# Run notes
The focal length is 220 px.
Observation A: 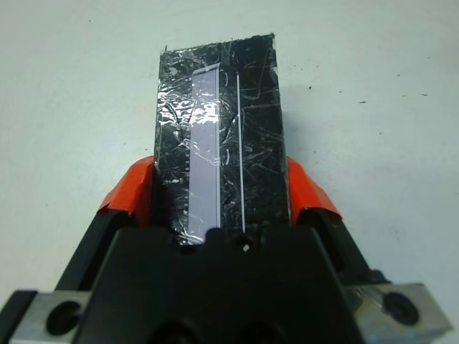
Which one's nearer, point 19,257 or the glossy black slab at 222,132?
the glossy black slab at 222,132
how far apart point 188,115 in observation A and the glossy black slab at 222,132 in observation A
2.1 cm
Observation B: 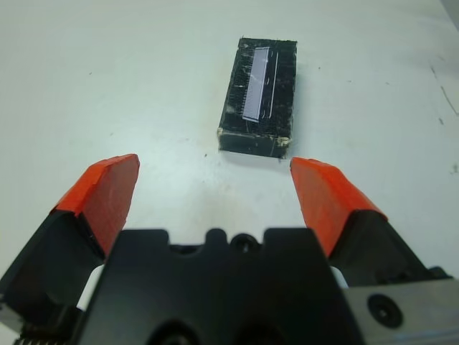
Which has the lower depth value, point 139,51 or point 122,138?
point 122,138
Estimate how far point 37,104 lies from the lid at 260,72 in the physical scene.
21.3 cm
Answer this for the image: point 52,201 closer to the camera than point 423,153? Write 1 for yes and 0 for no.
1
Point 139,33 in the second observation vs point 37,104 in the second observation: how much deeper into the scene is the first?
5.6 cm
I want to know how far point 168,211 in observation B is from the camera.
16.1 cm
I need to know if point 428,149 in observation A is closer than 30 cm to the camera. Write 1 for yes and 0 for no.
1
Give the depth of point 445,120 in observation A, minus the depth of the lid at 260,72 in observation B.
-6.2 cm
